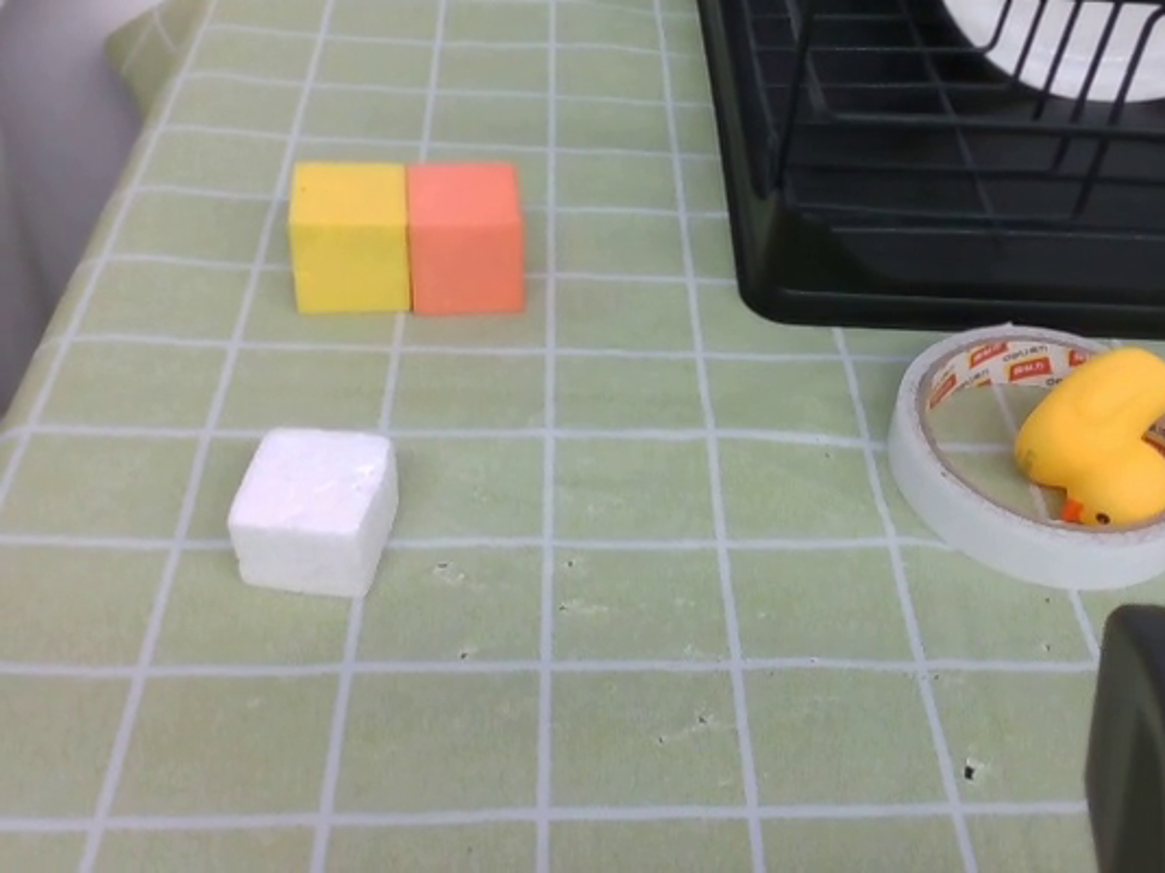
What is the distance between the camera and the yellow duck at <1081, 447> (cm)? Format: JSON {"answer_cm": 38.4}
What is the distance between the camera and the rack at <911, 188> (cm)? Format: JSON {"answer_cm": 49.0}
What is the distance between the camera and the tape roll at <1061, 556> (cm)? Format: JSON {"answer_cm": 37.2}
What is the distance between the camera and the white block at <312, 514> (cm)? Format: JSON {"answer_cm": 34.5}
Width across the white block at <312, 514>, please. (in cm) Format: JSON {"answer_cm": 4.2}
